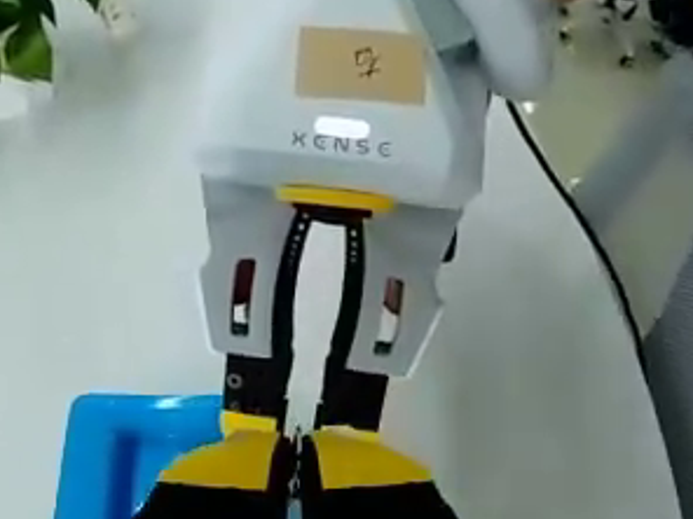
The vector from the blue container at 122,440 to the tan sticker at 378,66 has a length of 29.0 centimeters.
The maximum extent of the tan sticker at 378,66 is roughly 2.5 centimeters.
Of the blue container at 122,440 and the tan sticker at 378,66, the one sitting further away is the blue container.
